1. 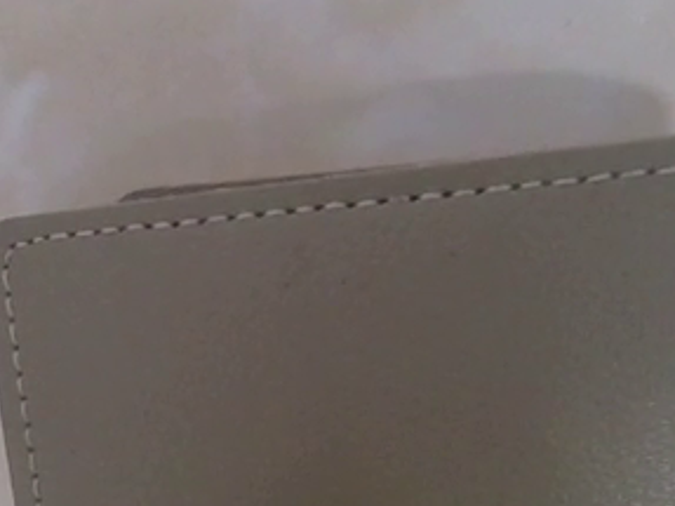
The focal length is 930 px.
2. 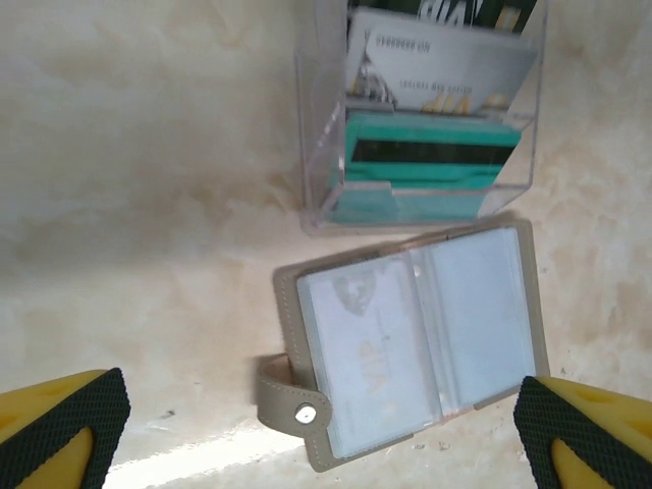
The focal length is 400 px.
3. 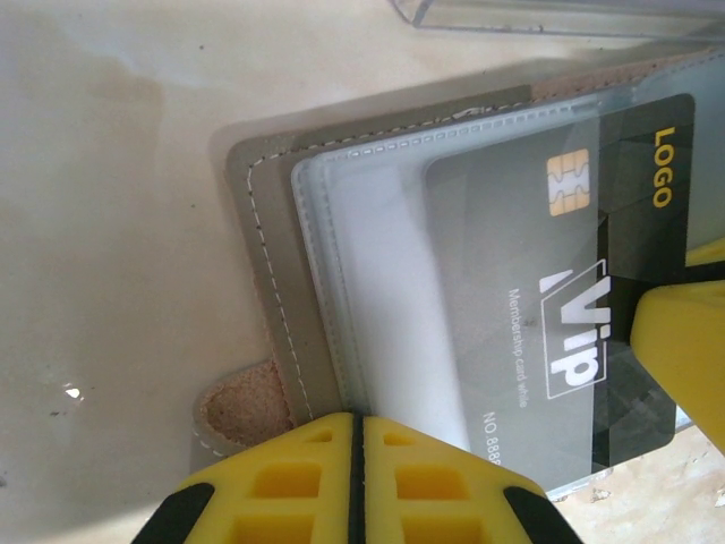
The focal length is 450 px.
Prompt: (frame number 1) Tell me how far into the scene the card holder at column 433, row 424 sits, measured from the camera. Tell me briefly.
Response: About 3.7 inches.

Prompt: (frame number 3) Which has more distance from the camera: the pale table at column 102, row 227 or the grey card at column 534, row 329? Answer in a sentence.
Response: The grey card is further away.

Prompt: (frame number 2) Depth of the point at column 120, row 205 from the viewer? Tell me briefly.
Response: Roughly 7.0 inches from the viewpoint.

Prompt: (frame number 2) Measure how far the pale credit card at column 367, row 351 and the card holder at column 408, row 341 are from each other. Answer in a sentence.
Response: My estimate is 0.9 inches.

